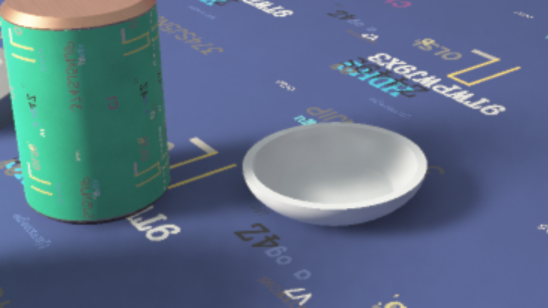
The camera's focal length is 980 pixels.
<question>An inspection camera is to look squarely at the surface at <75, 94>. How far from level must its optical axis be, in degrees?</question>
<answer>0</answer>
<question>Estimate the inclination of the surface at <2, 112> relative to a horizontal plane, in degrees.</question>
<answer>90</answer>
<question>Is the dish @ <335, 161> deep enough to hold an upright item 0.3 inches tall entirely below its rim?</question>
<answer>yep</answer>
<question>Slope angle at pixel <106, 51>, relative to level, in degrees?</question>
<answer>90</answer>
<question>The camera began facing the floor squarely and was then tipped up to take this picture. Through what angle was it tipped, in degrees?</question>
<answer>63</answer>
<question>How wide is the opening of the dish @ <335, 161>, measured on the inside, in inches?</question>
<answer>3.4</answer>
